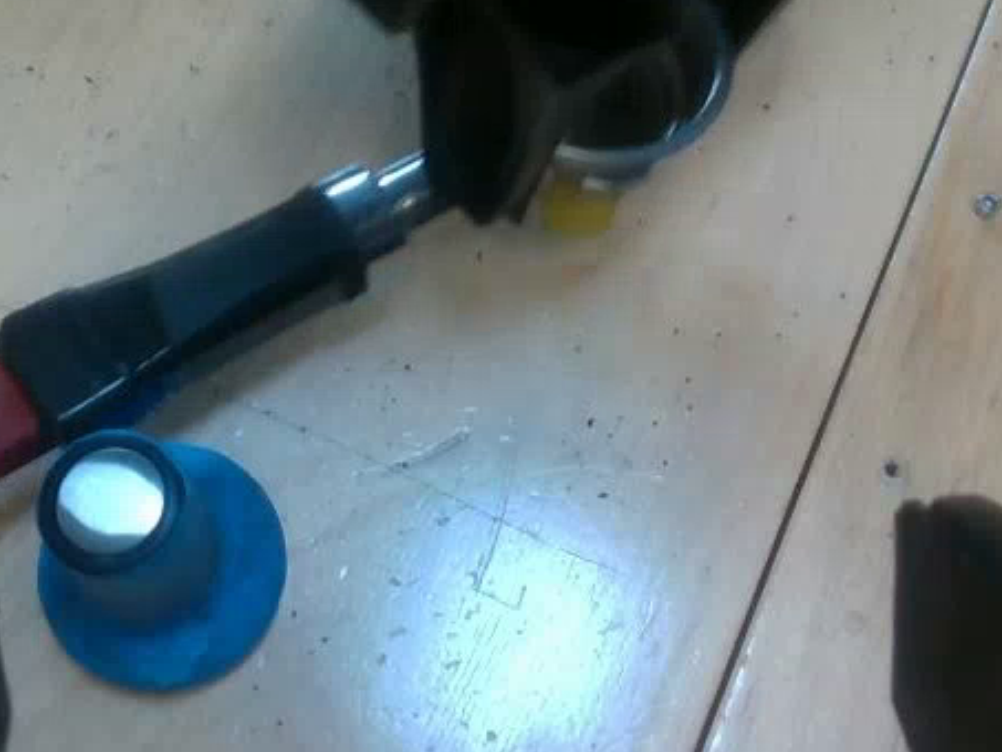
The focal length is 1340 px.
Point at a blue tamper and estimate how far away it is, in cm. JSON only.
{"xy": [167, 547], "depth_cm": 22.5}
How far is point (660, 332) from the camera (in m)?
0.308
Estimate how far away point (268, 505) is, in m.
0.281
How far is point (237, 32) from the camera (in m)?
0.336
